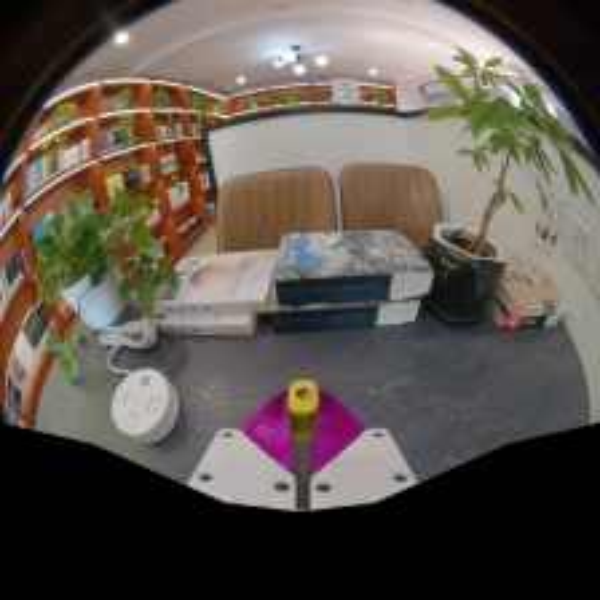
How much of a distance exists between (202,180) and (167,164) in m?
0.87

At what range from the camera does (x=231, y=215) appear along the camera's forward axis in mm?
755

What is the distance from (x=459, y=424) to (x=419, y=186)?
0.86 m

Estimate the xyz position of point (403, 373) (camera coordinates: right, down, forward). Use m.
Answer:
(0.122, 0.089, 0.251)

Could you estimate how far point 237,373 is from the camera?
0.913 ft

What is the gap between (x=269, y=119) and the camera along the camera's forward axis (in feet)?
3.21

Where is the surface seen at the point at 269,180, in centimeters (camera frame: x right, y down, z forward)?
(-10.4, -39.2, 70.2)

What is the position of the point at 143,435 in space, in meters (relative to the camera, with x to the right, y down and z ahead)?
(-0.175, 0.151, 0.179)

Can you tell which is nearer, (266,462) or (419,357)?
(266,462)

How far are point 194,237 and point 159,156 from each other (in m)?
1.14

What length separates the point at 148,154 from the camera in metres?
1.62

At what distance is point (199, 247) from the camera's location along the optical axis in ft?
8.31

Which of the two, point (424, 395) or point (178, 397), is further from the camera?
point (178, 397)

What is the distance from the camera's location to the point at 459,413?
0.19m

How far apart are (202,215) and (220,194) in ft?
8.34

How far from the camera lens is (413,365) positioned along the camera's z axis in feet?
0.85

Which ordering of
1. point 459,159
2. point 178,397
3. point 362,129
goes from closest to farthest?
point 178,397
point 459,159
point 362,129

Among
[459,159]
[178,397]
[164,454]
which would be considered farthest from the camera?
[459,159]

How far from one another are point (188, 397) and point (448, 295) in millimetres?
369

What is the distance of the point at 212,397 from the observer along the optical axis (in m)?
0.25

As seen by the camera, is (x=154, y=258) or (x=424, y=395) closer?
(x=424, y=395)

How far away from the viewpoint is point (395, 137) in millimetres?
988

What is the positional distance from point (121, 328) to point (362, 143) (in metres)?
1.32
